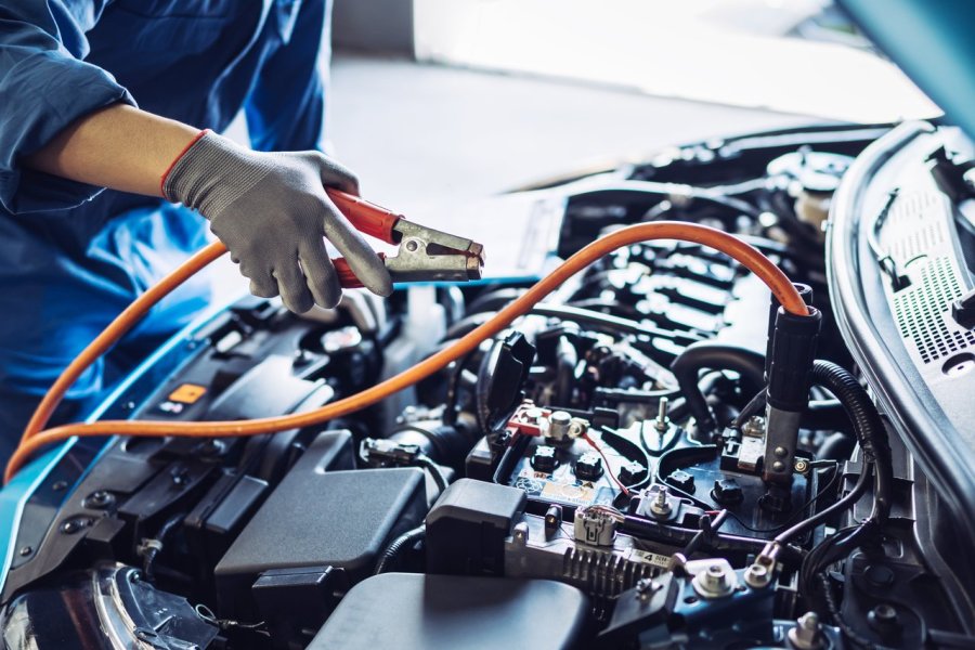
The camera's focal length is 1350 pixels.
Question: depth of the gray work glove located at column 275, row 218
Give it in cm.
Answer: Approximately 107.3 cm

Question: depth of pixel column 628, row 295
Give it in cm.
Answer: Approximately 152.0 cm

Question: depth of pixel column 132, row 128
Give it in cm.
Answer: Approximately 111.5 cm

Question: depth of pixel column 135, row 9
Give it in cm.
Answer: Approximately 137.1 cm

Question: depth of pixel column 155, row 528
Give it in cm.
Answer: Approximately 118.1 cm

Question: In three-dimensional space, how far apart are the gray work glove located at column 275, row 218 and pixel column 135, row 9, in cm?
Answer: Approximately 42.5 cm

